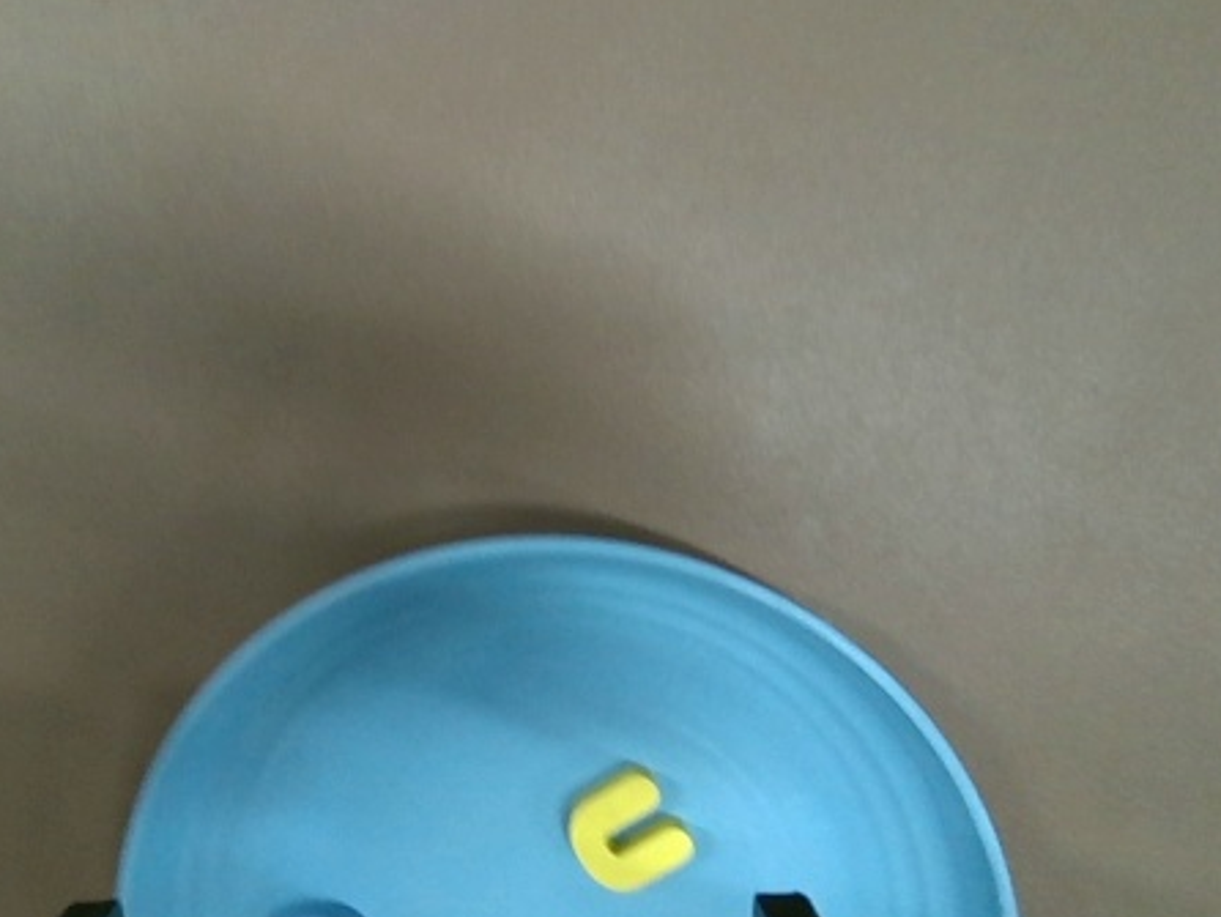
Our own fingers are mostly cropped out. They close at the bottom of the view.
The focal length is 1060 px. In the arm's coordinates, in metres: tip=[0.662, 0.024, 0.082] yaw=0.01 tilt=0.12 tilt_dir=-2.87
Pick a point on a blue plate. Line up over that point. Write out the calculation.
Blue plate: pixel (453, 682)
Spot straight below the gripper: (501, 734)
Error right in the picture ≈ -0.011 m
Error up in the picture ≈ 0.012 m
Picture right, in the arm's axes = (cos(yaw), sin(yaw)) = (cos(0.01), sin(0.01)) = (1.000, 0.010)
Picture up, in the arm's axes = (-sin(yaw), cos(yaw)) = (-0.010, 1.000)
Move = error right × picture right + error up × picture up = -0.011 × (1.000, 0.010) + 0.012 × (-0.010, 1.000) = (-0.011, 0.012) m
Target = tip + move = (0.662, 0.024) + (-0.011, 0.012) = (0.651, 0.036) m
Distance to move = √((-0.011)² + 0.012²) = 0.016 m
Lined up to begin with (within 0.02 m)? 0.016 < 0.02, so yes
